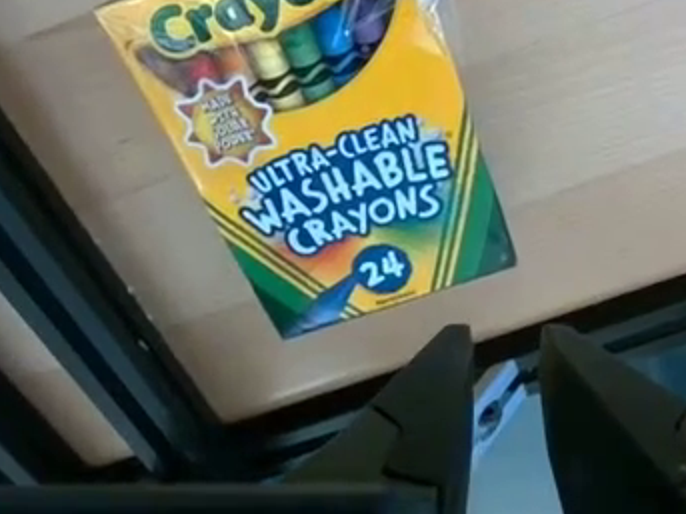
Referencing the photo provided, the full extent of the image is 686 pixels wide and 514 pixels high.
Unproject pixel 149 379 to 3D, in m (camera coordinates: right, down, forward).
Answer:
(-0.060, 0.038, 0.216)

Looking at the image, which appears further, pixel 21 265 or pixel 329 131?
pixel 21 265

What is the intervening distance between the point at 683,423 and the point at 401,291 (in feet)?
0.381

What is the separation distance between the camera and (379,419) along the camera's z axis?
7.2 centimetres

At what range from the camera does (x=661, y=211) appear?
19.6 cm

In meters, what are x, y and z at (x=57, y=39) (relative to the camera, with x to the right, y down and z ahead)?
(-0.073, -0.057, 0.178)

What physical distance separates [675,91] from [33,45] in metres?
0.176

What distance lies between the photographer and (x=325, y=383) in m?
0.238

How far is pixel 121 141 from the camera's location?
192 millimetres

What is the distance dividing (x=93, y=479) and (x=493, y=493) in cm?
15.4

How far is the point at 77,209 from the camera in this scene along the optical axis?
0.669 ft

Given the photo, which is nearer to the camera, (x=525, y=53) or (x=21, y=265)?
(x=525, y=53)

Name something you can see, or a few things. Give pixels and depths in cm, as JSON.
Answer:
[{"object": "crayon box", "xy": [303, 103], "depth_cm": 15.4}]

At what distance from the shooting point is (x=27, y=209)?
18.7 centimetres

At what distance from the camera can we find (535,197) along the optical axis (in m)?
0.196

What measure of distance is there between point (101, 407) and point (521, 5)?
17.6 centimetres

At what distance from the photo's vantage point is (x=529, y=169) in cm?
19.1

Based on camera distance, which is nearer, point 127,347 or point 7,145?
point 7,145
